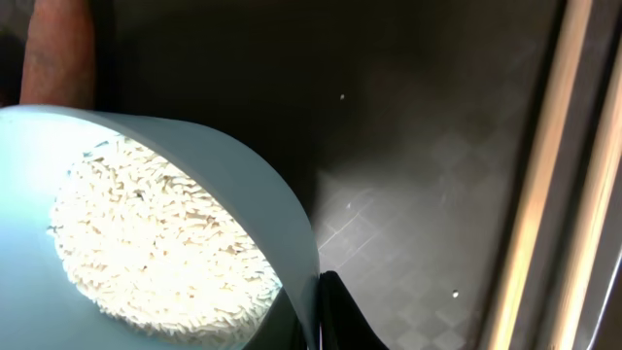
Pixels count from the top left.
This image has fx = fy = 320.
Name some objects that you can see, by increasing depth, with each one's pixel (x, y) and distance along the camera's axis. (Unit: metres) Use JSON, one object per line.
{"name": "wooden chopstick", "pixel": [567, 57], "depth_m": 0.105}
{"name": "wooden chopstick", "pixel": [604, 162], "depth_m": 0.116}
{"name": "white rice", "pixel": [135, 234], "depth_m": 0.119}

